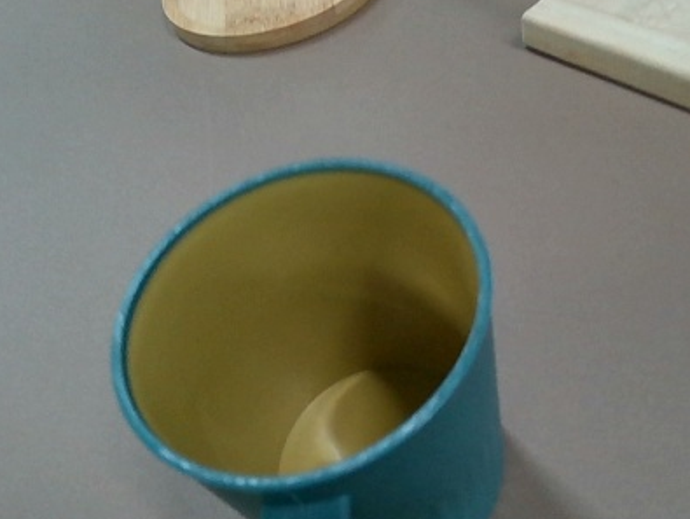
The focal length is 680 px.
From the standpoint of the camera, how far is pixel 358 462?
11.8 cm

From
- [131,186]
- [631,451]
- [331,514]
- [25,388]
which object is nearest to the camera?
[331,514]

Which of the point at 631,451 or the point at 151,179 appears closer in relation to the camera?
the point at 631,451

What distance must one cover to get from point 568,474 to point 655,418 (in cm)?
3.4

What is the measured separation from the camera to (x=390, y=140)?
0.32 m

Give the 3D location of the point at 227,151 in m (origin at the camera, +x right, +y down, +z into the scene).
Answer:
(-0.056, -0.052, 0.343)

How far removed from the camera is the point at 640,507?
0.19 m

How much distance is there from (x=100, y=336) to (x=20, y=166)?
139 mm

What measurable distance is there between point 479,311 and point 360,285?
0.07m

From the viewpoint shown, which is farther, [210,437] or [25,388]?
[25,388]

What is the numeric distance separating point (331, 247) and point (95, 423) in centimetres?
13.3

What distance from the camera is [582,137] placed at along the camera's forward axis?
0.952 ft

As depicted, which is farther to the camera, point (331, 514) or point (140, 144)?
point (140, 144)

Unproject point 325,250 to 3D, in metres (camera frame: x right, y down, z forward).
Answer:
(-0.005, -0.002, 0.185)

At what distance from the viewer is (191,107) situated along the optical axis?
14.73 inches

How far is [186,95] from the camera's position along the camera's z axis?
0.38m

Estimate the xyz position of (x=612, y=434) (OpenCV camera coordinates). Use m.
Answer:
(0.085, 0.055, 0.204)

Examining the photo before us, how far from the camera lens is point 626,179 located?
269 mm

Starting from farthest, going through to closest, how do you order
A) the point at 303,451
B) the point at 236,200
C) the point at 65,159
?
the point at 65,159 → the point at 303,451 → the point at 236,200

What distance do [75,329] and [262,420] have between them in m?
0.12

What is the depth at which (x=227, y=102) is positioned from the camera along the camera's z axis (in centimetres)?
37.0

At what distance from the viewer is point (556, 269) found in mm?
250

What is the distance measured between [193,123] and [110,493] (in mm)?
197
